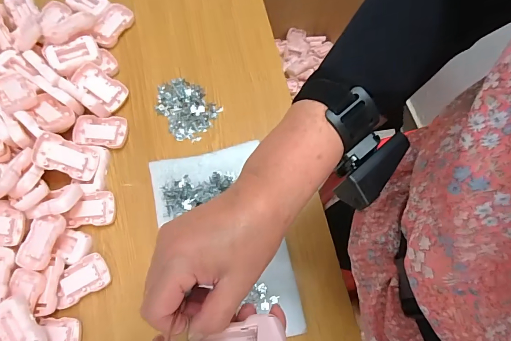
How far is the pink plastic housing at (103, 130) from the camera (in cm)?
58.0
